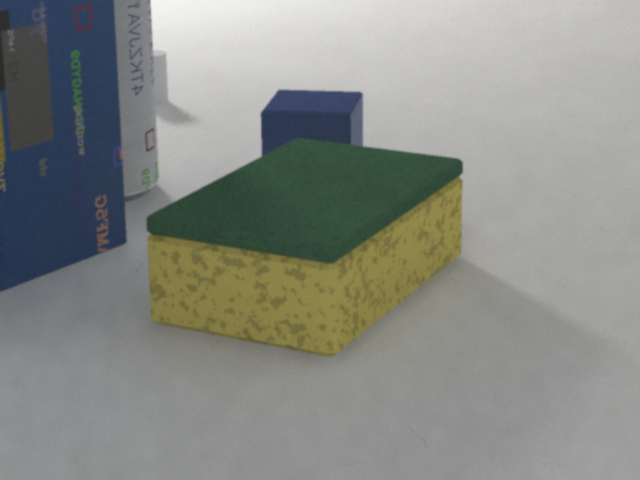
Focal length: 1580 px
In camera coordinates, the sponge seen at (304, 244) has a depth of 49.9 centimetres.
Pixel (434, 148) appears at a camera distance of 73.9 centimetres.
The distance separating the sponge seen at (304, 244) and pixel (155, 199) is roughly 18.3 centimetres.
The distance between the lens and pixel (272, 457) is 44.3 centimetres.
In this photo, of pixel (155, 199) and pixel (192, 49), the one closer to the camera is pixel (155, 199).
